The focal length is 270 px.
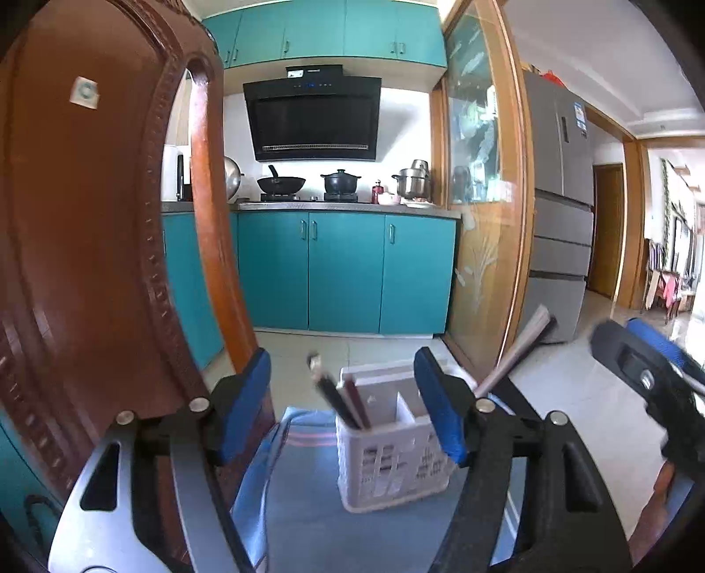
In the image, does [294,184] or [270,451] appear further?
[294,184]

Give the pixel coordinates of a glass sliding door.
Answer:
[480, 228]

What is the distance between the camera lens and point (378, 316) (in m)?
1.56

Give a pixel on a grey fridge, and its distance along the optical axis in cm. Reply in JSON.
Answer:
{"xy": [559, 199], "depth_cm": 117.8}

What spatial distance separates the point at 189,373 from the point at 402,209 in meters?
1.38

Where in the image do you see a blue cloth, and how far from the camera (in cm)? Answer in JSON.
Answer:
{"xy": [299, 515], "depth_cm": 21.9}

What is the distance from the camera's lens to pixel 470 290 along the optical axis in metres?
1.28

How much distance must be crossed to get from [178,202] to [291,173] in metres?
1.09

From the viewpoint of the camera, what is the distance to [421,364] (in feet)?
0.37

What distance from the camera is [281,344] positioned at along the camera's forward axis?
4.882ft

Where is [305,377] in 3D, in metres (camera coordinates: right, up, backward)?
(-0.164, -0.431, -1.208)

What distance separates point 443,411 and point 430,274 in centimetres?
148.4

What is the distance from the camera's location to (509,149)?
834mm

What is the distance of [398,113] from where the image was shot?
1.72 m

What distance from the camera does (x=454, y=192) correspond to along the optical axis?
1519mm

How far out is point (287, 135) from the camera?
64.44 inches

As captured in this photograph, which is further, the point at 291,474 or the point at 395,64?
the point at 395,64

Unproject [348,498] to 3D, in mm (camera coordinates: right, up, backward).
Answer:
(9, -235, -229)

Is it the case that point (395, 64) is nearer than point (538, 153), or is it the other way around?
point (538, 153)

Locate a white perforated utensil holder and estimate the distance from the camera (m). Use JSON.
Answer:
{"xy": [387, 463], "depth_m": 0.212}

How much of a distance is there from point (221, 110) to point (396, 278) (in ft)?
4.38
